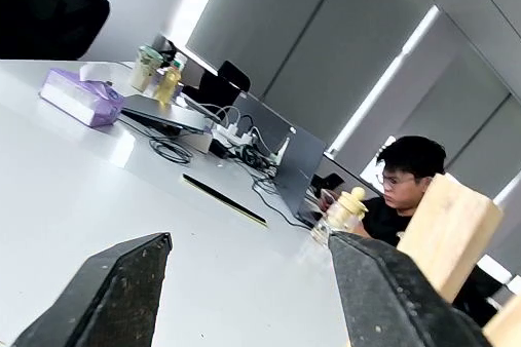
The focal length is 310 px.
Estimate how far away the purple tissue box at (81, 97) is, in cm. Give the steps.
True size ~ 6.6 cm
Edge pixels: (73, 115), (90, 81)
Apparent size = sqrt((90 - 73)**2 + (115 - 81)**2) = 38 px
Distance from the camera = focal length * true size / apparent size = 310 * 6.6 / 38 = 53.8 cm
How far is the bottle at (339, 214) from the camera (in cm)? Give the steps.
True size ~ 8.6 cm
Edge pixels: (329, 206), (354, 226)
Apparent size = sqrt((354 - 329)**2 + (226 - 206)**2) = 32 px
Distance from the camera = focal length * true size / apparent size = 310 * 8.6 / 32 = 83.3 cm
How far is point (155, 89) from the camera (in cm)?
112.7
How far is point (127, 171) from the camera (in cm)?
49.9
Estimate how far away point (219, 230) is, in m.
0.52
